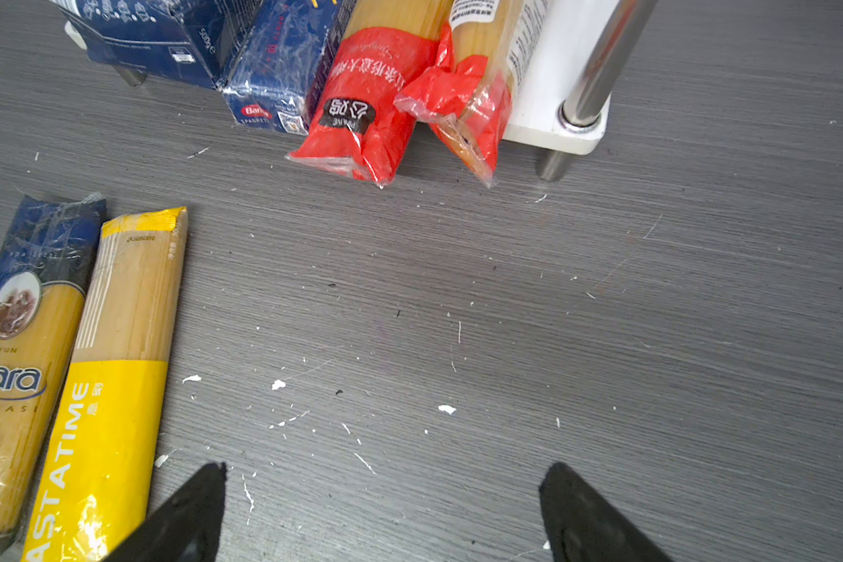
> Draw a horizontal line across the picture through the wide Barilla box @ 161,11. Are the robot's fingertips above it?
no
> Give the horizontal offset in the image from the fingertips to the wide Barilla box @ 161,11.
left: 5.9 in
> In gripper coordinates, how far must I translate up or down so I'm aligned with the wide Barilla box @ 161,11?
up: 5.0 in
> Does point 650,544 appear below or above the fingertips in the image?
below
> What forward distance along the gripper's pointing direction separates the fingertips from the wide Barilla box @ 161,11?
9.2 in
